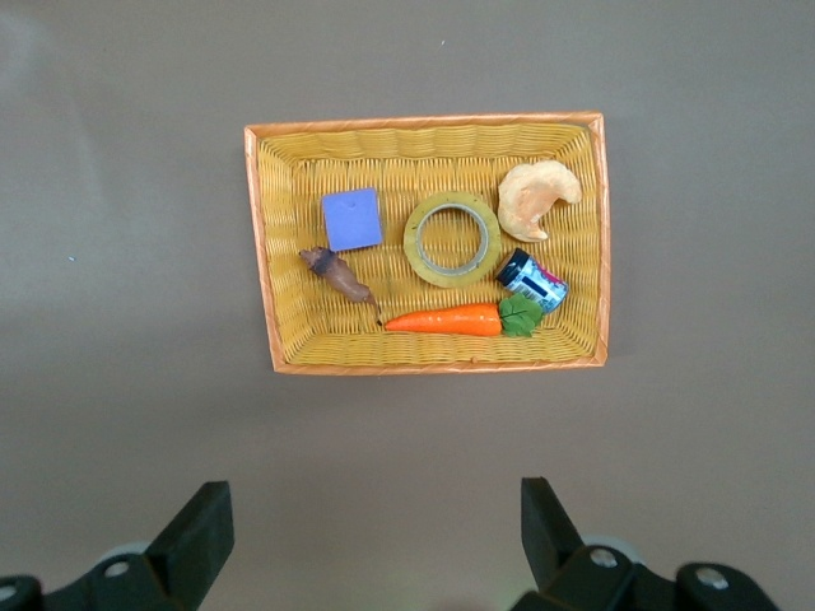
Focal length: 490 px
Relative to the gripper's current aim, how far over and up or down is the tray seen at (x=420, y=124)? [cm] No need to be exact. 3 centimeters right, 21 centimeters up
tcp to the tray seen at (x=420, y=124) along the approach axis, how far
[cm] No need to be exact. 39 centimeters
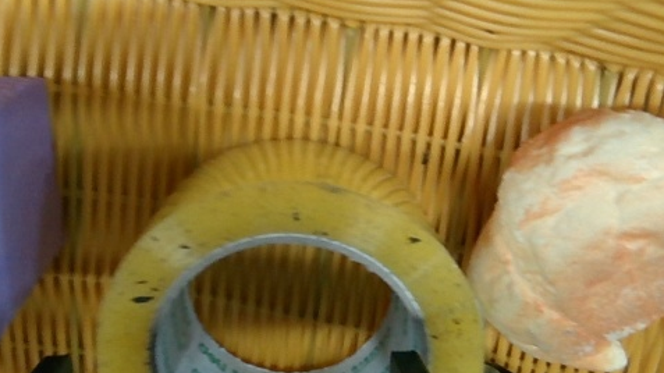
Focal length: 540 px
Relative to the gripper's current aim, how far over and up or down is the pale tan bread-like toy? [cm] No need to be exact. 10 centimeters right, 4 centimeters up
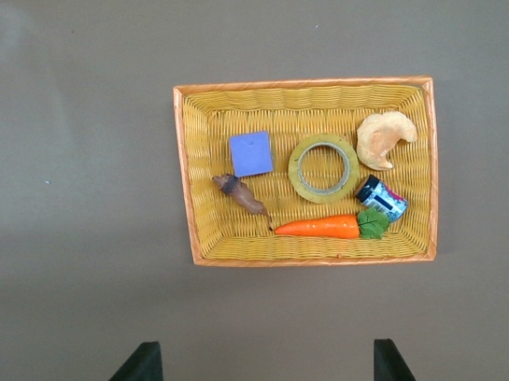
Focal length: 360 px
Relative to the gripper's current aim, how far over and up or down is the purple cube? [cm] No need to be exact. 5 centimeters left, 10 centimeters up
